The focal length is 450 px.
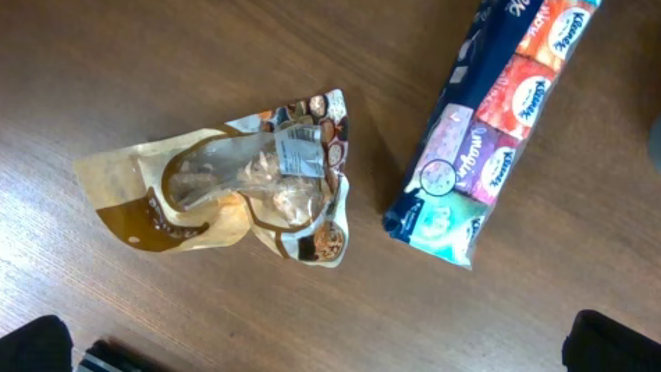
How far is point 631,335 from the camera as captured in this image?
0.079m

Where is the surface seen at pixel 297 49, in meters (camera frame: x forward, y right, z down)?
(0.377, -0.028, -0.114)

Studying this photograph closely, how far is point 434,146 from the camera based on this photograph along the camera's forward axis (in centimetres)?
33.1

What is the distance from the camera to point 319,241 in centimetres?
34.2

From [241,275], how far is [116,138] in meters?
0.161

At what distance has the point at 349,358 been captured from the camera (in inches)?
16.42

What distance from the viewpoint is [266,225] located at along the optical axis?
346mm

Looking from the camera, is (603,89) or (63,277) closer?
(603,89)

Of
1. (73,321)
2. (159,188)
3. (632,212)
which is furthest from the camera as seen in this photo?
(73,321)

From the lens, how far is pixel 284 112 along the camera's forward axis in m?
0.381

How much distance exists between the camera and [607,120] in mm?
378

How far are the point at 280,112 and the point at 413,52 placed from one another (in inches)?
4.82

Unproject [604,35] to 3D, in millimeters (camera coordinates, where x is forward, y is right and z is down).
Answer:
(368, 229, -125)

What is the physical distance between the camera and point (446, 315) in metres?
0.408

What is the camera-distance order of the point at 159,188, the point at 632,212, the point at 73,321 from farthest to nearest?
1. the point at 73,321
2. the point at 632,212
3. the point at 159,188

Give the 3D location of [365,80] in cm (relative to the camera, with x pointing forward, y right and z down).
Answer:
(37.9, 2.9, -8.9)

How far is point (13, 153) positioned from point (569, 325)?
520mm

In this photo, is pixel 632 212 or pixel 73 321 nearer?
pixel 632 212

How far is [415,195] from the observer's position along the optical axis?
33.4 centimetres

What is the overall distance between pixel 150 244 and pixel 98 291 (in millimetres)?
116

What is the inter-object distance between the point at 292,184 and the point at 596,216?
0.267 metres

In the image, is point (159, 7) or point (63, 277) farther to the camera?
point (63, 277)

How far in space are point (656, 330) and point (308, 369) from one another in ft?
1.053
